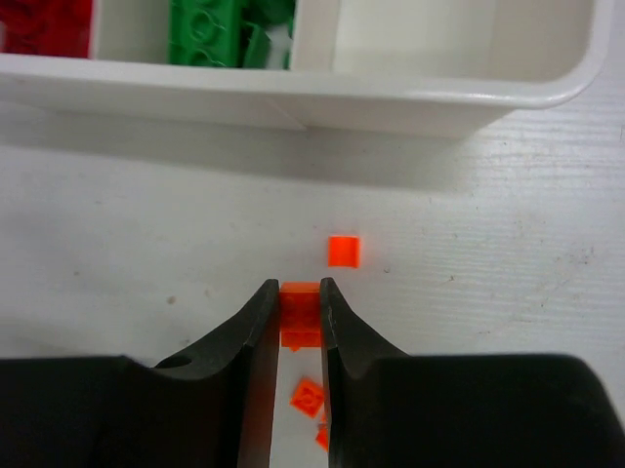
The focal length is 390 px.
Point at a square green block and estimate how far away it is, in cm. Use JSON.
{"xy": [205, 26], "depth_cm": 17.5}
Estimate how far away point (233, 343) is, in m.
0.085
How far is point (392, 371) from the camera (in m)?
0.033
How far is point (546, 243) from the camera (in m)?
0.186
